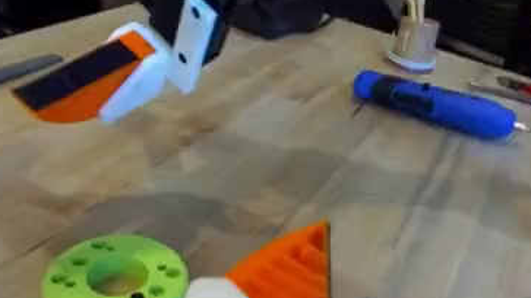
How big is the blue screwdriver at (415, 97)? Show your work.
Physical size ~ 23.7 cm
Edge pixels: (354, 78), (523, 131)
Apparent size = sqrt((523 - 354)**2 + (131 - 78)**2) = 177 px
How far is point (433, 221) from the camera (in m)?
0.500
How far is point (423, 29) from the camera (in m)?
0.788
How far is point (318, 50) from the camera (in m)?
0.820
